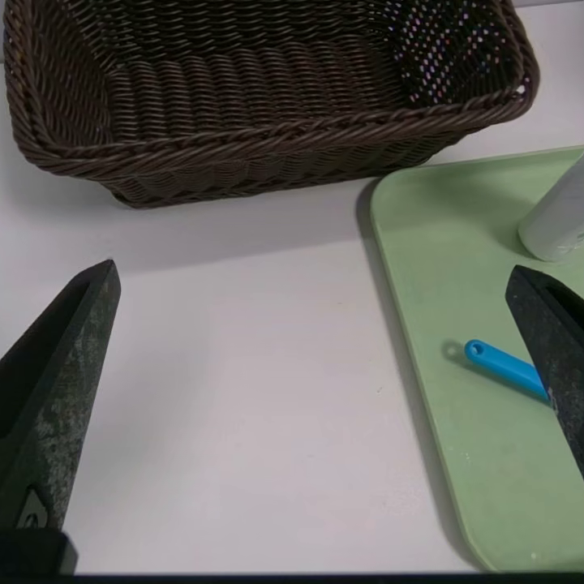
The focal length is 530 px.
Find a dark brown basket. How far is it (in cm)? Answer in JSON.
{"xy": [191, 100], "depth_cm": 40.1}
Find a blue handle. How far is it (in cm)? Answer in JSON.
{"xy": [518, 371], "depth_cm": 30.9}
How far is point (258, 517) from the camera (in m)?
0.293
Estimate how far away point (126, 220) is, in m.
0.371
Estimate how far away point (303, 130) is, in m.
0.281
